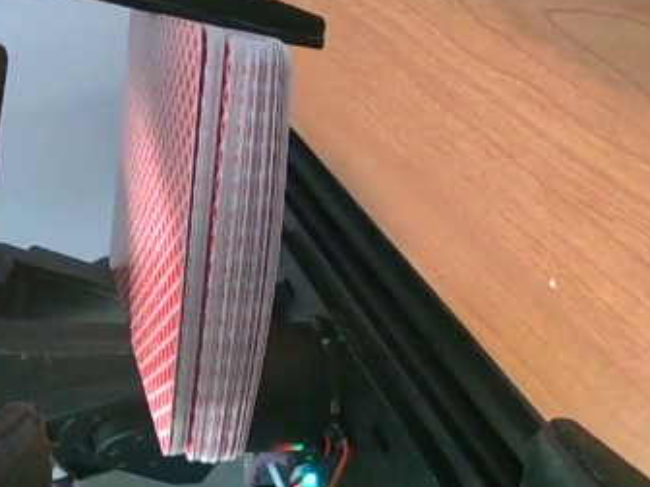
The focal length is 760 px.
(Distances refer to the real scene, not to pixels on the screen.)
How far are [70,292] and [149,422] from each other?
13.7cm

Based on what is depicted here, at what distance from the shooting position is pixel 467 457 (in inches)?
12.27

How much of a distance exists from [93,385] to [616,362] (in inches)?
6.87

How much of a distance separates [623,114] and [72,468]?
255 millimetres

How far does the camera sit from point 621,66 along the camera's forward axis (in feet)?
0.845

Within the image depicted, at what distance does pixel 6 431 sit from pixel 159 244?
4.8 centimetres

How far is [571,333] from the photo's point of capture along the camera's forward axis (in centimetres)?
26.8

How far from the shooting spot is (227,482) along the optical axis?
47.8cm

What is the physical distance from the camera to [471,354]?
0.317m

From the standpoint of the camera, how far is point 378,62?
378 mm

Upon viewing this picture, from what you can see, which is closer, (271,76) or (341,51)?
(271,76)

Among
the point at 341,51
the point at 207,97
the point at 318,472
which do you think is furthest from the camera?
the point at 341,51

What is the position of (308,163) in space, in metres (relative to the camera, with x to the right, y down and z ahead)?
(-0.010, -0.046, 0.429)

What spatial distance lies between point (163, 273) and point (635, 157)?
0.608ft

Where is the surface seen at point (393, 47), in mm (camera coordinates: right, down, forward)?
(33, -96, 368)

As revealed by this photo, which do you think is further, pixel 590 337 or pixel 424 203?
pixel 424 203

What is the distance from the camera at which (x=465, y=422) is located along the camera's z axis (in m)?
0.320

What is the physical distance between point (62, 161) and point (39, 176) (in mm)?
22

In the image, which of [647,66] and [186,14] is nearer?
[186,14]

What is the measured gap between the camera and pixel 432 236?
33.3cm

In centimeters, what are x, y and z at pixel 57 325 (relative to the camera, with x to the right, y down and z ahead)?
(-5.3, 1.6, 14.9)

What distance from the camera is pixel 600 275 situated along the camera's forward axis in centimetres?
26.0

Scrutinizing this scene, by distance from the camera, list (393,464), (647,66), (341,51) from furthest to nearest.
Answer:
(341,51) → (393,464) → (647,66)
